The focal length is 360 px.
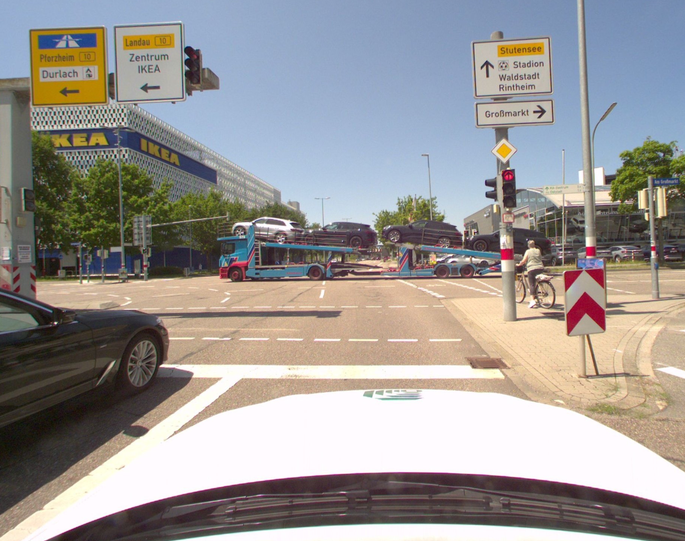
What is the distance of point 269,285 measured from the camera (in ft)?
65.8

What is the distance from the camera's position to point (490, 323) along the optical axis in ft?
23.9

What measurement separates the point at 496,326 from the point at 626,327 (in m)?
2.35

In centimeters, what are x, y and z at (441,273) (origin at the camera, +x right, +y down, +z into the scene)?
(591, 16, 2090)

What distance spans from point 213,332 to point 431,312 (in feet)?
16.3

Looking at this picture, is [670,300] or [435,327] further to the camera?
[670,300]

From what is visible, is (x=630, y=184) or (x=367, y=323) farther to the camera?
(x=630, y=184)

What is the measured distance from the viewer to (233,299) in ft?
44.7

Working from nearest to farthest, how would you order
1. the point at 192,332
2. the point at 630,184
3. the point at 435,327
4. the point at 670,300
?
the point at 435,327 < the point at 192,332 < the point at 670,300 < the point at 630,184

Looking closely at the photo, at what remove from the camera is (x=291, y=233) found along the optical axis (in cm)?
2319

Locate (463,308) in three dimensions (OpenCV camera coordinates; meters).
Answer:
(3.27, 1.00, 9.44)

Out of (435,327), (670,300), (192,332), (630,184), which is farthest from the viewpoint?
(630,184)

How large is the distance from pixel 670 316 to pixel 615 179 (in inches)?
750

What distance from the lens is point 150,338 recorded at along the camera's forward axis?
456 centimetres

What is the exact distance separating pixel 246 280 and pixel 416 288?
42.2ft

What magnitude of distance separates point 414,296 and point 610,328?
6702mm

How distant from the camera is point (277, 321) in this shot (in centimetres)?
849

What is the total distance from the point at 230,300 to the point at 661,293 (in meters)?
14.2

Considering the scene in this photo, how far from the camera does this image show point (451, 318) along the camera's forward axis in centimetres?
805

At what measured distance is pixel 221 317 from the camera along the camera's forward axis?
926 cm

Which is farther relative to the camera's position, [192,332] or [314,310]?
[314,310]

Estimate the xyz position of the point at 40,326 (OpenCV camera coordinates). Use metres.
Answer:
(-2.47, 0.44, 3.38)

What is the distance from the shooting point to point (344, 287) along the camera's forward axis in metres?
16.6
